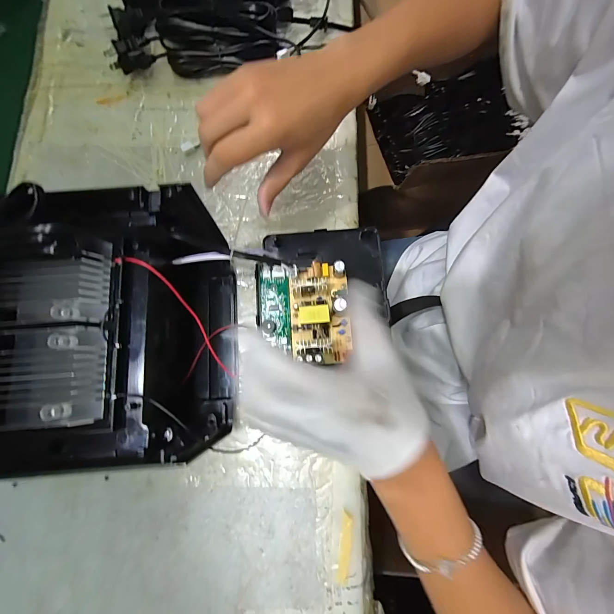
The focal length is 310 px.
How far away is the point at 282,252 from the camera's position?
0.340 m

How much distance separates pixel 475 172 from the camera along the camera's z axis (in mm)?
622

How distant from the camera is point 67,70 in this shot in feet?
1.291

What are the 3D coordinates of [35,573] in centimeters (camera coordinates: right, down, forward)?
(-25.6, 25.1, 29.2)

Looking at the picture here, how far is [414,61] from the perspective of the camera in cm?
27.8

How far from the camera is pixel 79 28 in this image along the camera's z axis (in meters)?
0.413

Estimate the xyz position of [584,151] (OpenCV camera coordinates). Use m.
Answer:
(0.192, -0.107, 0.214)

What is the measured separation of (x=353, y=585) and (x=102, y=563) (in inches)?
9.29

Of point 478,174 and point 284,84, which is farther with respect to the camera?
point 478,174

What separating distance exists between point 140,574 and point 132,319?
0.809 feet

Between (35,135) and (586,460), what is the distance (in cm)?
61.3

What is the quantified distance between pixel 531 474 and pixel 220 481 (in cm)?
26.5

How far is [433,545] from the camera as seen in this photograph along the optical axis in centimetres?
21.2

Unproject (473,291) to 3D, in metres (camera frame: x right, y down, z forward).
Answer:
(0.175, -0.016, 0.327)

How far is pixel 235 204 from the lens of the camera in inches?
14.33

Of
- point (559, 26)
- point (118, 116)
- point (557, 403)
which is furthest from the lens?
point (118, 116)

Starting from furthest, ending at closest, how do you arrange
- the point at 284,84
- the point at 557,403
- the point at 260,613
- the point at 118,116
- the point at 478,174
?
1. the point at 478,174
2. the point at 118,116
3. the point at 260,613
4. the point at 284,84
5. the point at 557,403

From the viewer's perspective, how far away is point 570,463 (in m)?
0.192

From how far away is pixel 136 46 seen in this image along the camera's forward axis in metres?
0.385

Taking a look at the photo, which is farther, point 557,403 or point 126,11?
point 126,11

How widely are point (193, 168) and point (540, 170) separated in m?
0.353

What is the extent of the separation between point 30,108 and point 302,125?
38.7 centimetres

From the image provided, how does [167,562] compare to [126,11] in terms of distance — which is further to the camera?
[126,11]
